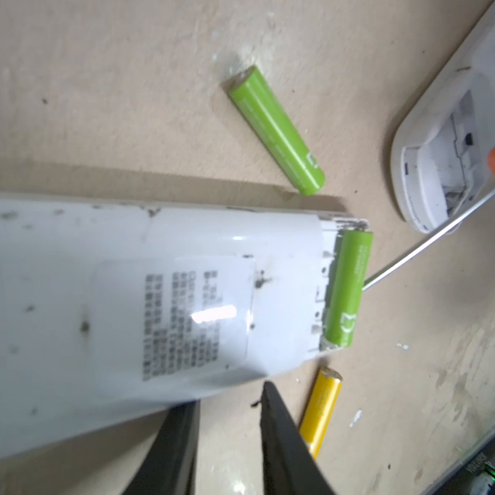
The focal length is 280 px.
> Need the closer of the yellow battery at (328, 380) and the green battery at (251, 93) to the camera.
the green battery
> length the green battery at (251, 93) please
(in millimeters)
43 millimeters
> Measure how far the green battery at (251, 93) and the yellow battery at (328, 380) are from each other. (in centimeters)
11.5 centimeters
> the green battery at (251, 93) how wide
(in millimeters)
10 millimeters
